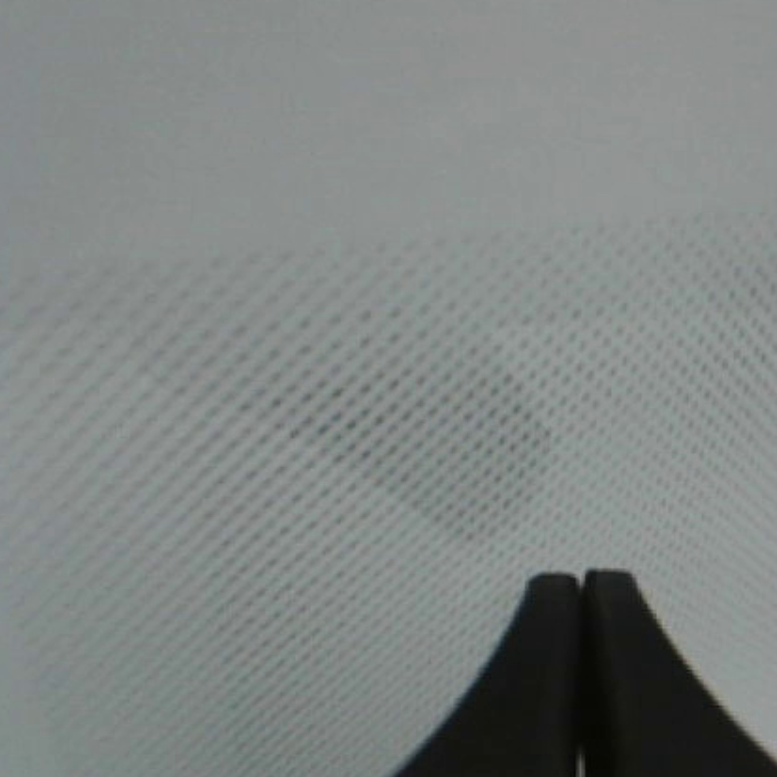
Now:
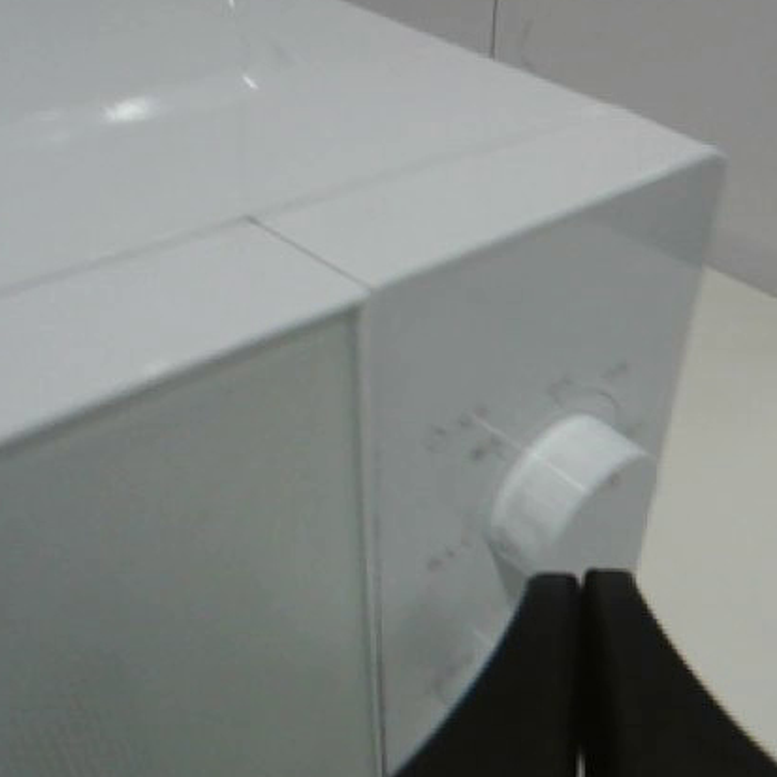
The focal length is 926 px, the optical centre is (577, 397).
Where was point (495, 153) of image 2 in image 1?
out of view
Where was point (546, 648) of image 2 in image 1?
on the gripper
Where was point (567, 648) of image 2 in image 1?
on the gripper
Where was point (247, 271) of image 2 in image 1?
out of view
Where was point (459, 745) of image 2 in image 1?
on the gripper
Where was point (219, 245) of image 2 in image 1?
out of view
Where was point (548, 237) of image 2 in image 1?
out of view
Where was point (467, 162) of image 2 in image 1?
out of view
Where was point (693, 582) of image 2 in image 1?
out of view
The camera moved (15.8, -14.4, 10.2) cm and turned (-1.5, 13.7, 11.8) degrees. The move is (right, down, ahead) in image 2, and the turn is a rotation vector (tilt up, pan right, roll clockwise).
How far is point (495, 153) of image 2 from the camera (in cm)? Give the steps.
In image 1: out of view, so can't triangulate
Depth ≈ 18.6 cm
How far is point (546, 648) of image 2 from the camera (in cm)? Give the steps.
In image 1: it moves with the camera, so can't triangulate
Depth ≈ 9.5 cm
